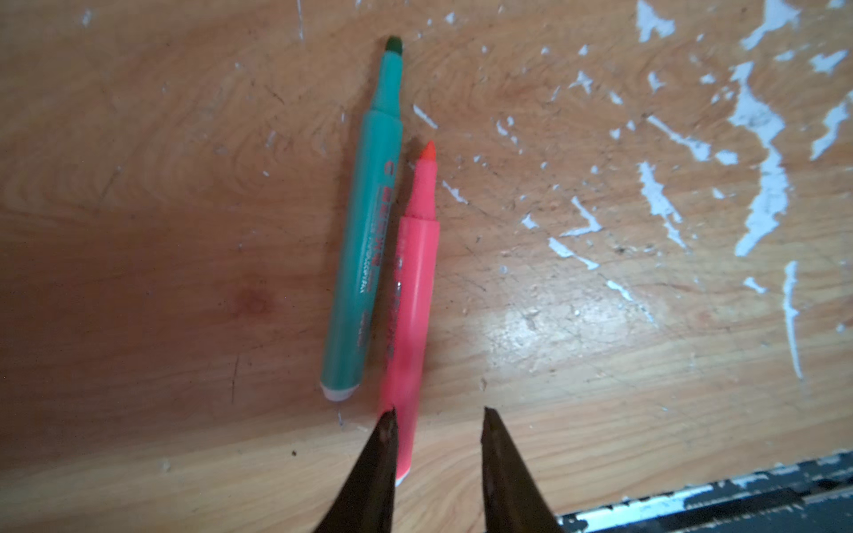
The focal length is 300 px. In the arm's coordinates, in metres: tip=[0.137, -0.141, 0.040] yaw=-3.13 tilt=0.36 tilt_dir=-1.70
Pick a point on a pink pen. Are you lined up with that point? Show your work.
Pink pen: at (412, 300)
Going straight down, the gripper lands at: (427, 377)
Error right in the picture ≈ -0.006 m
Error up in the picture ≈ 0.035 m
Picture right, in the arm's axes = (cos(yaw), sin(yaw)) = (cos(-3.13), sin(-3.13)) = (-1.000, -0.012)
Picture up, in the arm's axes = (-sin(yaw), cos(yaw)) = (0.012, -1.000)
Move = error right × picture right + error up × picture up = -0.006 × (-1.000, -0.012) + 0.035 × (0.012, -1.000) = (0.006, -0.035) m
Goal = tip + move = (0.137, -0.141) + (0.006, -0.035) = (0.143, -0.176) m
Distance to move = √(0.006² + (-0.035)²) = 0.036 m
Lined up (within 0.02 m)? 0.036 ≥ 0.02, so no
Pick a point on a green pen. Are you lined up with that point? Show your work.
Green pen: at (360, 240)
Going straight down, the gripper lands at: (427, 377)
Error right in the picture ≈ -0.023 m
Error up in the picture ≈ 0.055 m
Picture right, in the arm's axes = (cos(yaw), sin(yaw)) = (cos(-3.13), sin(-3.13)) = (-1.000, -0.012)
Picture up, in the arm's axes = (-sin(yaw), cos(yaw)) = (0.012, -1.000)
Move = error right × picture right + error up × picture up = -0.023 × (-1.000, -0.012) + 0.055 × (0.012, -1.000) = (0.024, -0.055) m
Goal = tip + move = (0.137, -0.141) + (0.024, -0.055) = (0.161, -0.196) m
Distance to move = √(0.024² + (-0.055)²) = 0.060 m
Lined up (within 0.02 m)? 0.060 ≥ 0.02, so no
